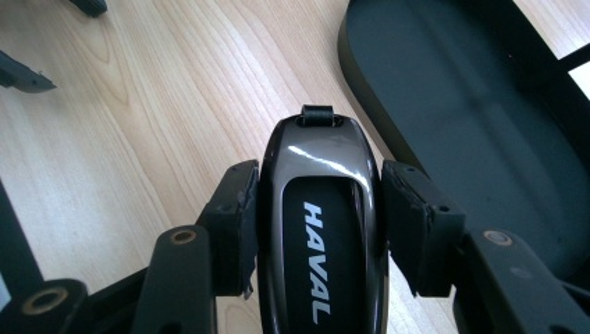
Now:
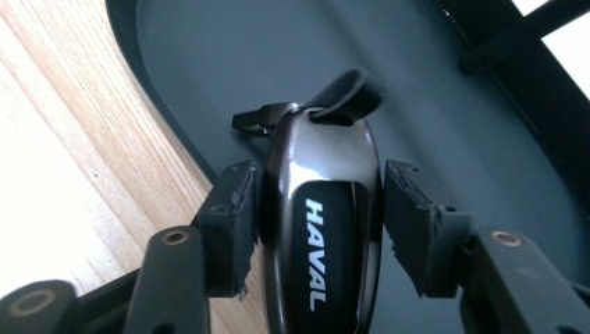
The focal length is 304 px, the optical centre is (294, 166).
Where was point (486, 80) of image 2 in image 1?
[533, 96]
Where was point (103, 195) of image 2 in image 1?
hidden
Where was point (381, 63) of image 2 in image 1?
[470, 80]
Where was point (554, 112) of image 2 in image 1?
[575, 116]
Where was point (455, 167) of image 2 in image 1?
[513, 144]
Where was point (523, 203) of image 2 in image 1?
[555, 171]
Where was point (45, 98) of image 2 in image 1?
[291, 80]
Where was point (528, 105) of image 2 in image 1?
[559, 112]
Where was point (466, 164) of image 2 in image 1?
[520, 143]
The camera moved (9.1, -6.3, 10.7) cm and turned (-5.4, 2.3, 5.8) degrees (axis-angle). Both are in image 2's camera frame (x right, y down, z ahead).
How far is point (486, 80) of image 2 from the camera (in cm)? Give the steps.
Same point in image 1: (533, 96)
Lens distortion: small
Without the rotation = (533, 96) rotated by (5.4, -2.3, -5.8) degrees = (511, 44)
Disparity in y = 44 - 80 = -36 px
Pixels from centre = 44 - 166 = -122 px
Depth = (focal length × move down - pixels from centre × move ahead) / disparity = (304 × (-6.3) - (-122) × 10.7) / (-36) = (-1915.2 - (-1305.4)) / (-36) = -609.8 / (-36) = 16.9 cm
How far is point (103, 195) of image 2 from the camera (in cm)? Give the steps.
Same point in image 1: hidden, so can't triangulate
Depth ≈ 13.4 cm
